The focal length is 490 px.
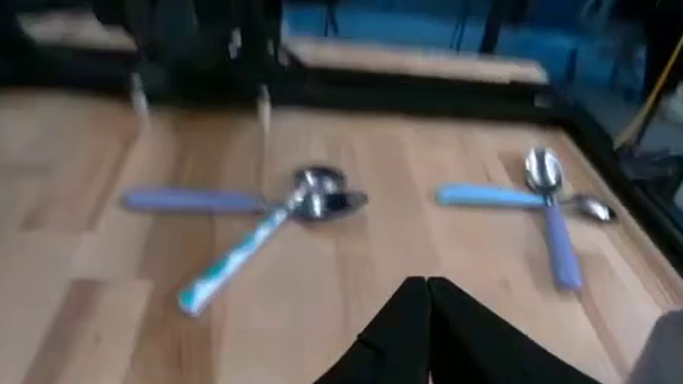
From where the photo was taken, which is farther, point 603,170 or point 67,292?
point 603,170

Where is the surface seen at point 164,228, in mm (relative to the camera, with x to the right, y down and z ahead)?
(-115, 24, 333)

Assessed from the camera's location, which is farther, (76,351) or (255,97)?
(255,97)

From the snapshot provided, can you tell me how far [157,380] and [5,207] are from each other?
0.174 m

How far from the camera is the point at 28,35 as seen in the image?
45.5 cm

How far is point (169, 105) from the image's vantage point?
0.467 metres

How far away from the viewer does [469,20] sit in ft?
10.514

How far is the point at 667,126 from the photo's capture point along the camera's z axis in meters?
2.610

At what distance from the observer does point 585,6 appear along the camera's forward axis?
3.092m

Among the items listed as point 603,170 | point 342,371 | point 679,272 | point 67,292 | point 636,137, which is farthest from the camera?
point 636,137

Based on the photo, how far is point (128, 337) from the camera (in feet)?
0.861

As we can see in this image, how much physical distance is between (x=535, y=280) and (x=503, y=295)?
0.103 feet

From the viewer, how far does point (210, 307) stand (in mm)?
284

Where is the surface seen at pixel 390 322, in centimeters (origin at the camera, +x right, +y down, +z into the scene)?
(0.8, 2.1, 7.9)

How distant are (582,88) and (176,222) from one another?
10.299 feet

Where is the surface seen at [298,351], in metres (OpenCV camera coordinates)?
(-0.023, 0.086, 0.265)

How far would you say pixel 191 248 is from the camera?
1.052 feet

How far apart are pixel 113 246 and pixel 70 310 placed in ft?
0.168

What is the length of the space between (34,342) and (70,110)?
24.5 cm

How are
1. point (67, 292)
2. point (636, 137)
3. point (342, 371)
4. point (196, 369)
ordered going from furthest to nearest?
point (636, 137), point (67, 292), point (196, 369), point (342, 371)

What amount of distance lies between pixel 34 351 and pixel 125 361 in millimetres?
44

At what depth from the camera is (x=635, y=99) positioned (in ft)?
9.511

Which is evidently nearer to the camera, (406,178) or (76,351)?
(76,351)
